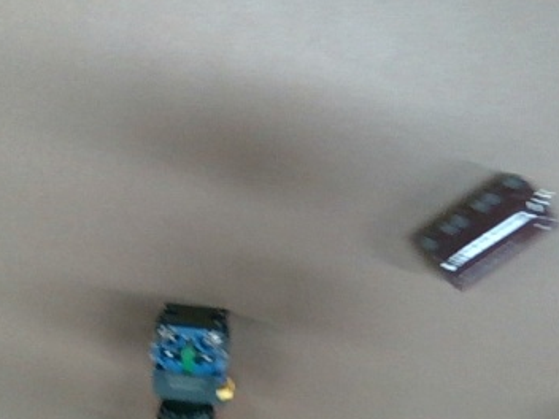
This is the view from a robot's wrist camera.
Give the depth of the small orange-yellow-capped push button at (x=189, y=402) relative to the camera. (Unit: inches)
Around 11 inches
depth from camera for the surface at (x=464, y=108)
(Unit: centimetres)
Around 29 centimetres
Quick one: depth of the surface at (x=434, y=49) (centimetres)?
Around 28 centimetres
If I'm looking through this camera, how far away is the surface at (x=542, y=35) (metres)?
Around 0.28 metres
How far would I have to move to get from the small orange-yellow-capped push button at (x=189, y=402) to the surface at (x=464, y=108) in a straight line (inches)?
Around 7 inches
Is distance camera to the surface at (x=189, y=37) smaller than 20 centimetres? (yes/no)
No
